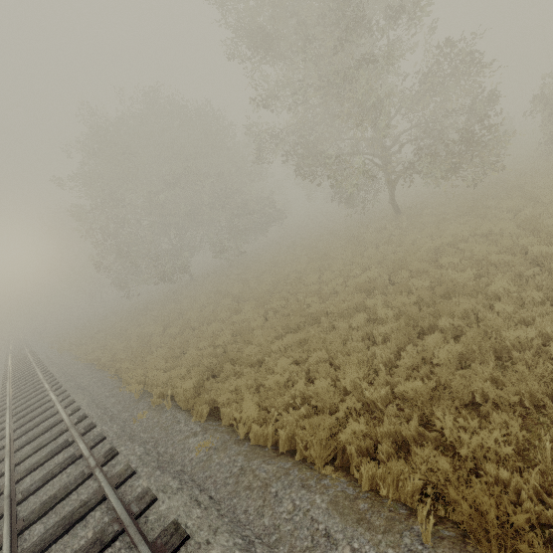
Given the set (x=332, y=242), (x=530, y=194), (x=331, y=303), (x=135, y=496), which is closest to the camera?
(x=135, y=496)

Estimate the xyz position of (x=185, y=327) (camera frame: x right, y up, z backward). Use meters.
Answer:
(-4.77, -2.68, -16.80)

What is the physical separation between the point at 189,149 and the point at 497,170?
78.6 feet

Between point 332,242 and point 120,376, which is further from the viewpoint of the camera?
point 332,242

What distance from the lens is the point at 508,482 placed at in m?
3.79

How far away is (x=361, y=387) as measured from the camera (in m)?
6.74

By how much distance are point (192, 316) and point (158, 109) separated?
770 inches

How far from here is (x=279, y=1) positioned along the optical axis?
44.9ft

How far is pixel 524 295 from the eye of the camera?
22.6ft

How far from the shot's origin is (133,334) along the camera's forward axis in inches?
805

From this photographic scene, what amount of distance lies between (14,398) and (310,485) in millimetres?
18422

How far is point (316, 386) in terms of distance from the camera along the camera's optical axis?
6.85 meters

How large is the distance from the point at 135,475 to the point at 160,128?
93.4 feet

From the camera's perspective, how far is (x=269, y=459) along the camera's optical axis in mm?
5525

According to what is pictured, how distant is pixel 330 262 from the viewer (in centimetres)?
1670

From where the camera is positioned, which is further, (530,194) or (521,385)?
(530,194)

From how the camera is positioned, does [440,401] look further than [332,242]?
No

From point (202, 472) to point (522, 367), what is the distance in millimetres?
5544

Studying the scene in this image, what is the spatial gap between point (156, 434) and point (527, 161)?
23.8 metres

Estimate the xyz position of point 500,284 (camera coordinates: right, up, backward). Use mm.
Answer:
(5241, -196, -7395)

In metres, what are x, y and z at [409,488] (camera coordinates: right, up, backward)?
(1.70, -2.72, -4.13)

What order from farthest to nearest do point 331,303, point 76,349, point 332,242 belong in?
point 76,349 → point 332,242 → point 331,303
